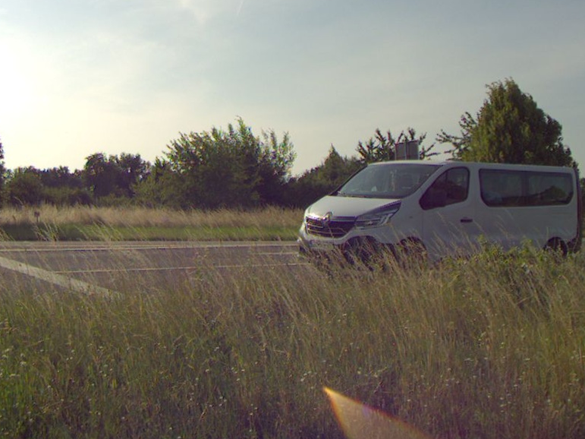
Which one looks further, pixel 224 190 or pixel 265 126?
pixel 265 126

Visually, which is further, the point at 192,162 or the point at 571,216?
the point at 192,162

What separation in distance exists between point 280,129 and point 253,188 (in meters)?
9.57

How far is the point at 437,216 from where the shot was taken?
12.5m

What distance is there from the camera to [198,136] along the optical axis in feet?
152

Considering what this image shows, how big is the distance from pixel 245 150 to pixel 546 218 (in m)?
40.6

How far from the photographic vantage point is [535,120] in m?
42.7

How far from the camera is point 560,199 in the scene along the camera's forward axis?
1448 cm

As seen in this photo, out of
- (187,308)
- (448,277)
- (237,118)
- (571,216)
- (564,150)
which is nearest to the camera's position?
(187,308)

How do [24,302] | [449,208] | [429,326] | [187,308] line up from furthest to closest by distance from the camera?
[449,208], [187,308], [429,326], [24,302]

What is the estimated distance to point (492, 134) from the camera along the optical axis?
42791 millimetres

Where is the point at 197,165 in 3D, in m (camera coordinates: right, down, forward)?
(-5.69, -3.12, 44.59)

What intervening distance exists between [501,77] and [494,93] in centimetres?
93

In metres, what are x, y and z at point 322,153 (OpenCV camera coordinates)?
(2.10, -4.86, 58.03)

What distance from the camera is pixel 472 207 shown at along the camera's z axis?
42.7 feet

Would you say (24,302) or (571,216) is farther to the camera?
(571,216)

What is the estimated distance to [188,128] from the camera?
46.4 meters

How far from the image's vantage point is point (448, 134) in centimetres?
5793

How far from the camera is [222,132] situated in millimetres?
54208

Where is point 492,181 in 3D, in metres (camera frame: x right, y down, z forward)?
(3.19, -0.62, 13.38)

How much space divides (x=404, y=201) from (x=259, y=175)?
138 feet

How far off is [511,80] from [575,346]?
40.1 m

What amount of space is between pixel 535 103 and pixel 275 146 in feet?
60.1
